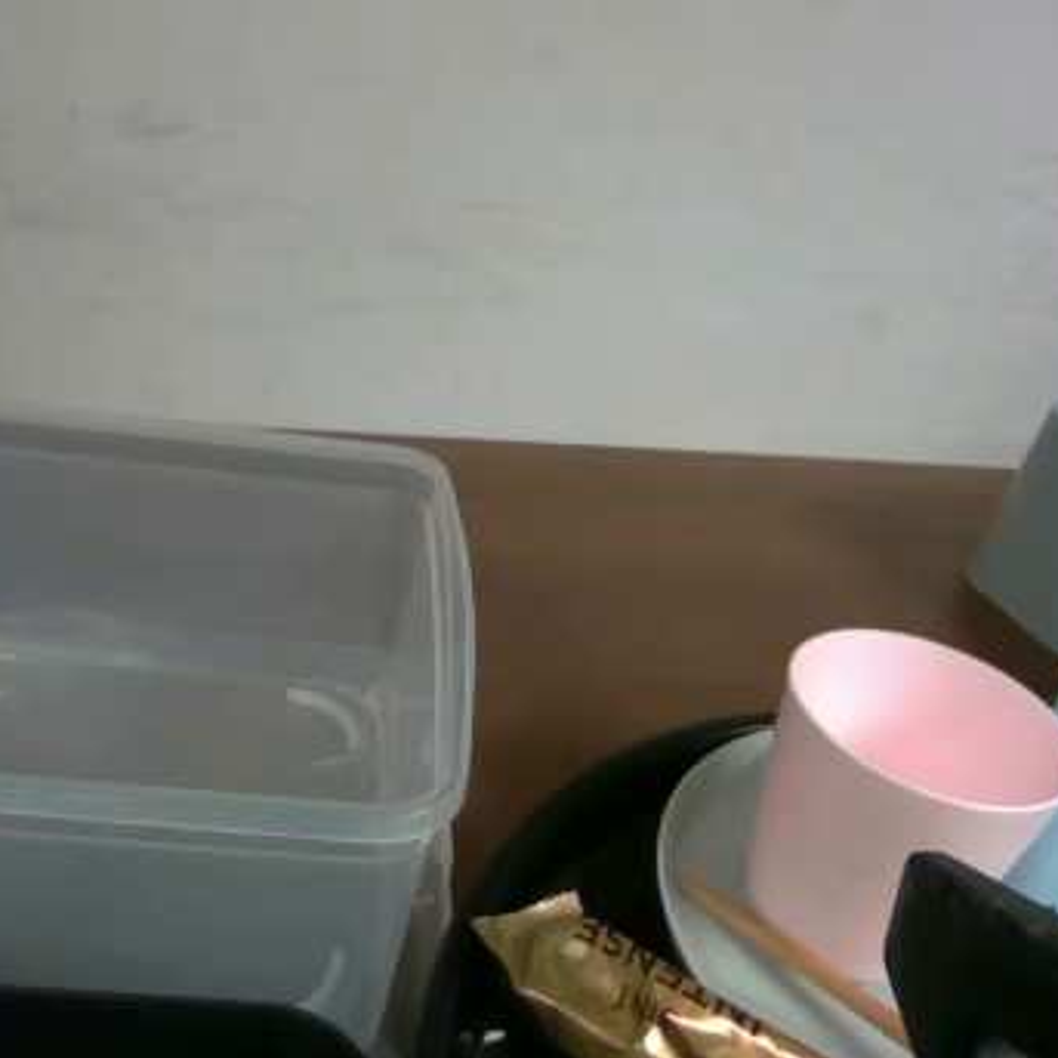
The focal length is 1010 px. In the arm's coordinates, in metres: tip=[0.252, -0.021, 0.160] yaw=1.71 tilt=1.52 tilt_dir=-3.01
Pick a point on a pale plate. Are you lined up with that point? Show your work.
Pale plate: pixel (714, 865)
Where the gripper would land if it went straight down: below the picture
Error right in the picture ≈ 0.123 m
Error up in the picture ≈ 0.177 m
Picture right, in the arm's axes = (cos(yaw), sin(yaw)) = (cos(1.71), sin(1.71)) = (-0.139, 0.990)
Picture up, in the arm's axes = (-sin(yaw), cos(yaw)) = (-0.990, -0.139)
Move = error right * picture right + error up * picture up = 0.123 * (-0.139, 0.990) + 0.177 * (-0.990, -0.139) = (-0.192, 0.097) m
Target = tip + move = (0.252, -0.021) + (-0.192, 0.097) = (0.060, 0.076) m
Length of the move = sqrt((-0.192)^2 + 0.097^2) = 0.215 m
Lined up (within 0.02 m)? 0.215 >= 0.02, so no
